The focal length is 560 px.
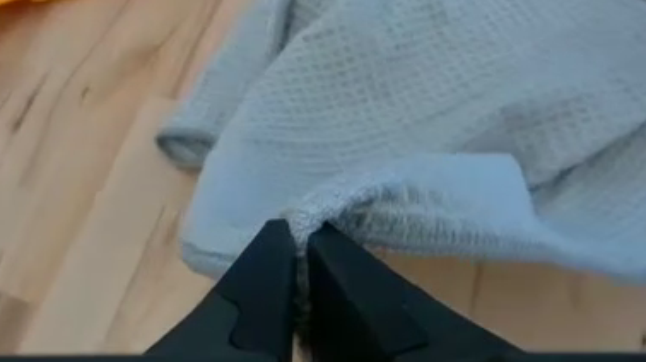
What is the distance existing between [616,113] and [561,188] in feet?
0.126

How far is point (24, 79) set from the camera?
36.3 centimetres

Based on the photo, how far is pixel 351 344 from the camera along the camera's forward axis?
75mm

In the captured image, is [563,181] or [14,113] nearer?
[563,181]

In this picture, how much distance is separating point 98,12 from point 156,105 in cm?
10.1

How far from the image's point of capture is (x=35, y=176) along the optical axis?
330 mm

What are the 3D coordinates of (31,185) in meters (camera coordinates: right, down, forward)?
(-0.183, 0.003, 0.327)

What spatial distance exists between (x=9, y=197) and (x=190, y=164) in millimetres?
118

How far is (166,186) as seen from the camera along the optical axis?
325 millimetres

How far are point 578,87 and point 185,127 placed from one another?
0.197m

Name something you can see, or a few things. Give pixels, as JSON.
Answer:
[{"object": "grey towel", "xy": [494, 75]}]

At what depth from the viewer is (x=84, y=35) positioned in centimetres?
37.7

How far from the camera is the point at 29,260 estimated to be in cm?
30.6

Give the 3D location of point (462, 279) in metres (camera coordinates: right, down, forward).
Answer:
(0.069, 0.050, 0.298)

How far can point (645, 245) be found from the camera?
0.825 ft

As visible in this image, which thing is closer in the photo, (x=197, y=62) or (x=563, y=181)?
(x=563, y=181)

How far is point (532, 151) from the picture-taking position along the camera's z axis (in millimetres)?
247

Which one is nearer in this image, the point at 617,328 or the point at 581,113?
the point at 581,113
